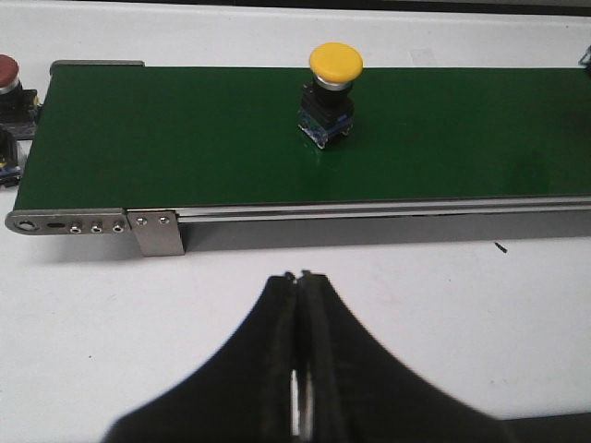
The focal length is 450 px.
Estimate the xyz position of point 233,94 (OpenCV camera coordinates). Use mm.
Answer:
(-55, -92, 393)

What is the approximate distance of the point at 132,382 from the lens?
326mm

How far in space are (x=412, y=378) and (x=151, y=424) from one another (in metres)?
0.04

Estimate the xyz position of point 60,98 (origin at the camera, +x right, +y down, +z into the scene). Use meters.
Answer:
(-0.192, -0.084, 0.372)

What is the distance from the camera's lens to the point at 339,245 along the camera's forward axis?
1.318 ft

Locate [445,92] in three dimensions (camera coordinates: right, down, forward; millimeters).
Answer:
(137, -99, 417)

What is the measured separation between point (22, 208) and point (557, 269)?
433 mm

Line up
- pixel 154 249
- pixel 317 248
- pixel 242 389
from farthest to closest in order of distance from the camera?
1. pixel 317 248
2. pixel 154 249
3. pixel 242 389

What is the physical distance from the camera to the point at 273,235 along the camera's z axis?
0.40m

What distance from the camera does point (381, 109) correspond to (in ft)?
1.31

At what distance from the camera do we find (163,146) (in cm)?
35.5

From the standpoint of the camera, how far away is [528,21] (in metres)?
0.61

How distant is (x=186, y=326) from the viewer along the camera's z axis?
350mm

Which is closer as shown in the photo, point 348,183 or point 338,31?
point 348,183

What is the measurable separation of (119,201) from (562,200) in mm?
340

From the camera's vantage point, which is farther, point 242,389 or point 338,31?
point 338,31

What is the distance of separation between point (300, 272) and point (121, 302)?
143mm

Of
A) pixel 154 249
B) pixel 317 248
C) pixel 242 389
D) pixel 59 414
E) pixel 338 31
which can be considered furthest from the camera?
pixel 338 31

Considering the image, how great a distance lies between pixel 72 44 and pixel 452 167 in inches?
16.78

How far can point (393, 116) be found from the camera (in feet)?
1.30

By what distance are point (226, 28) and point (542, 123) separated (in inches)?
14.28

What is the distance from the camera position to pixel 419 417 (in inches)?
2.40
